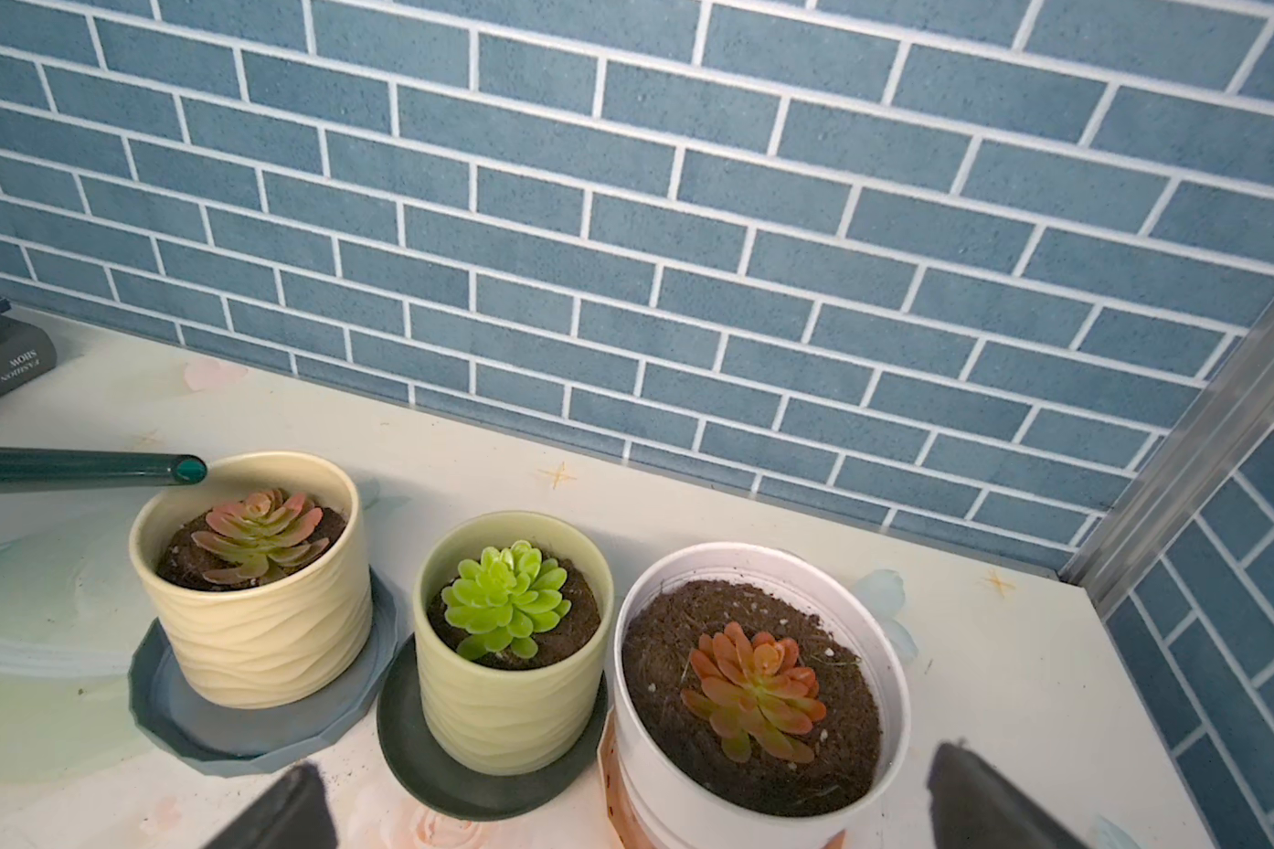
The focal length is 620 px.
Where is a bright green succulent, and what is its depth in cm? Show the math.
Location: (506, 605)
Endpoints: (446, 610), (561, 595)
Span in pixels = √((561 − 446)² + (610 − 595)²) = 116 px
Actual span ≈ 6.0 cm
Depth = focal length × actual span ÷ span in pixels = 620 × 6.0 ÷ 116 = 32.1 cm
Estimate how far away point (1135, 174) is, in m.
0.394
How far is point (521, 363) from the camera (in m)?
0.558
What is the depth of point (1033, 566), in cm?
56.6
